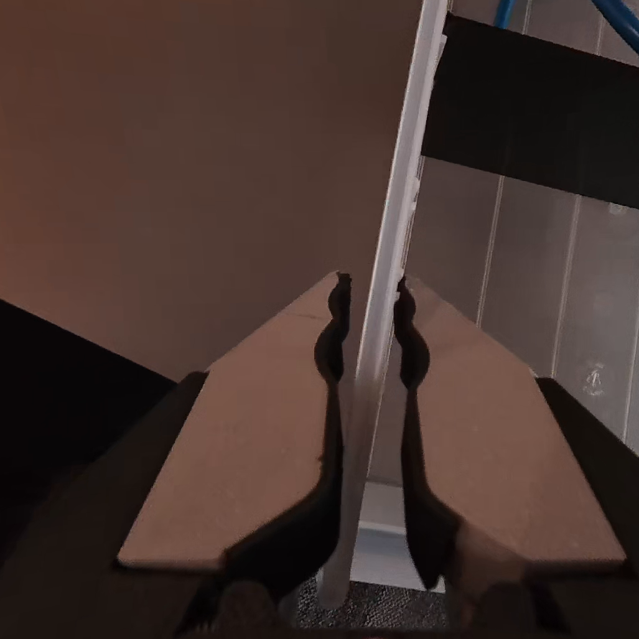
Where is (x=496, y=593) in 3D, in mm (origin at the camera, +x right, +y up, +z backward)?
(22, -33, -57)

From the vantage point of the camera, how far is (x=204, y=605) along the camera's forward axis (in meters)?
0.062

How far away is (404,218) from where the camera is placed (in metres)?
0.113

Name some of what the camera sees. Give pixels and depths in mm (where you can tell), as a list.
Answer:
- black divider (520, 111): 167 mm
- clear bin (429, 91)

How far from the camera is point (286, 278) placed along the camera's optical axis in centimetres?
19.9

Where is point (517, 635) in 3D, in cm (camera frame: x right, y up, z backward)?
(2.2, -3.4, -5.0)

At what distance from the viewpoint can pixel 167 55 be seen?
0.686 ft

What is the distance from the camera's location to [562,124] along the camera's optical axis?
169 millimetres

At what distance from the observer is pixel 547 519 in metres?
0.065

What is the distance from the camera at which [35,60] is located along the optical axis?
208 millimetres

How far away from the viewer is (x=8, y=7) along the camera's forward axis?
0.210 metres
